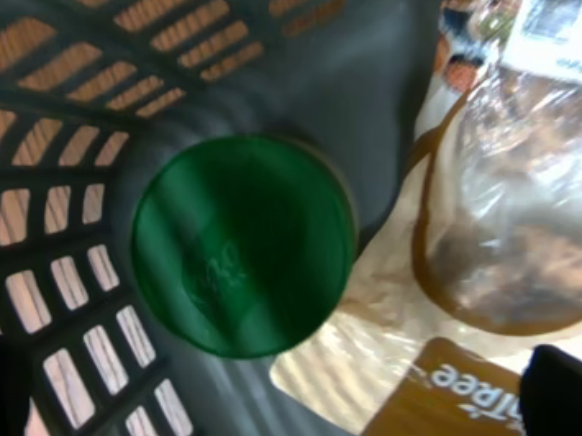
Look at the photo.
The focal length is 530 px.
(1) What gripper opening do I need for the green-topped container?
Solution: around 6.6 centimeters
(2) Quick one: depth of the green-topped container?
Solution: around 15.4 centimeters
